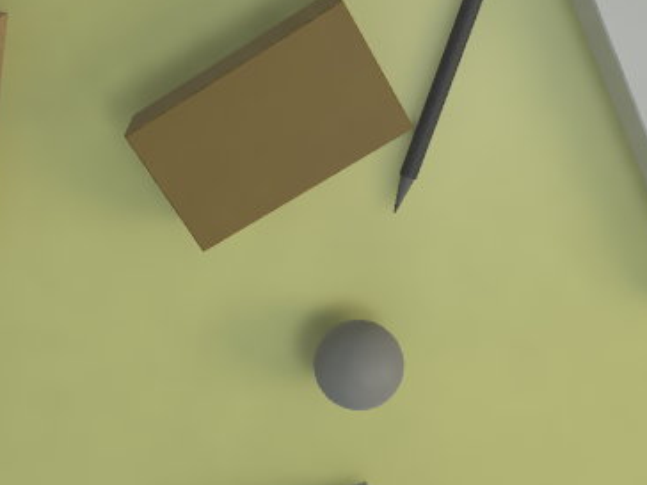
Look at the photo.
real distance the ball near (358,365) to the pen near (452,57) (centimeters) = 13.1
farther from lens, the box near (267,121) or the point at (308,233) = point at (308,233)
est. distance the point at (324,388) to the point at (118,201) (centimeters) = 12.0
